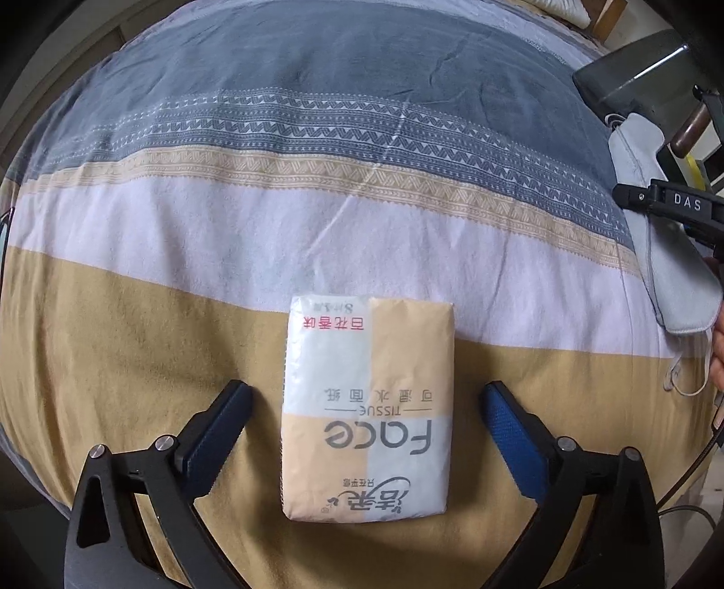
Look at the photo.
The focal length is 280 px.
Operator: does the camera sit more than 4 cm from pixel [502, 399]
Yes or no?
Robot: yes
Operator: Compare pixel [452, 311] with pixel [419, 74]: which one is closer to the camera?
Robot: pixel [452, 311]
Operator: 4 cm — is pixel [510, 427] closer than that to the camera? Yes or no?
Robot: no
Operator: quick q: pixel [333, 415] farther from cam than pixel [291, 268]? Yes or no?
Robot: no
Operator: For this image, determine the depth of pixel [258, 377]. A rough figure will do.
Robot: about 9 cm
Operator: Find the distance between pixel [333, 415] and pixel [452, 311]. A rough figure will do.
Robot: about 5 cm
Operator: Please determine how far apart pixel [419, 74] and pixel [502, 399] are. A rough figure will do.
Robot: about 19 cm
